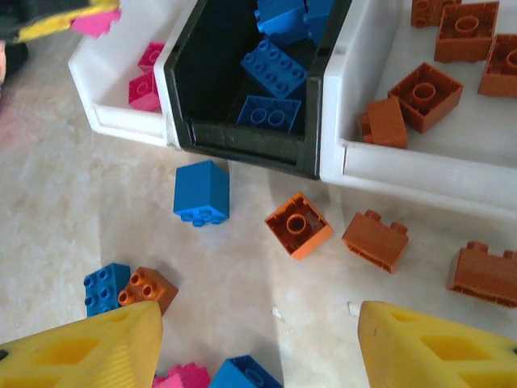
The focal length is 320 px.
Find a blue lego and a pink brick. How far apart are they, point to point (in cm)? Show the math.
Blue lego: pixel (202, 190), depth ≈ 23.6 cm
Pink brick: pixel (144, 64), depth ≈ 33.4 cm
Offset across the image ≈ 15.7 cm
Depth offset = 33.4 - 23.6 = 9.8 cm
Straight-line distance = sqrt(offset across the image^2 + depth offset^2) = sqrt(15.7^2 + 9.8^2) = 18.5 cm
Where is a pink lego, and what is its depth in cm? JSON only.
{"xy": [95, 24], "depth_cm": 22.7}
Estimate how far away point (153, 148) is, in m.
0.318
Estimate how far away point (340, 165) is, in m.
0.191
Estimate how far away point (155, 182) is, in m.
0.301
